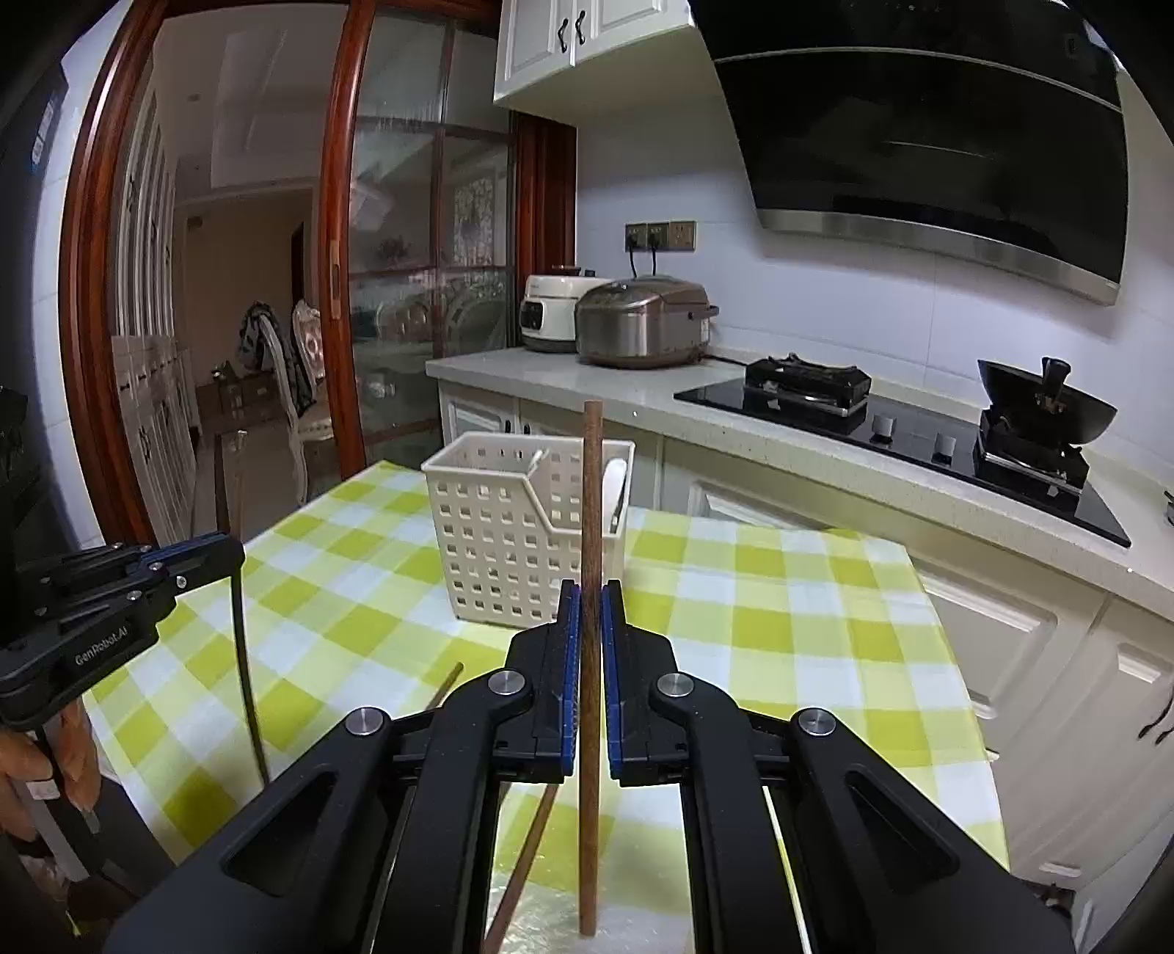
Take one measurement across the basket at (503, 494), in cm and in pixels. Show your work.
True span ≈ 16.2 cm
Edge pixels: (500, 623), (502, 434)
Span in pixels = sqrt((502 - 500)^2 + (623 - 434)^2) = 189 px
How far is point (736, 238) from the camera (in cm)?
105.6
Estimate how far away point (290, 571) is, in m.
0.43
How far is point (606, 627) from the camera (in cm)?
10.3
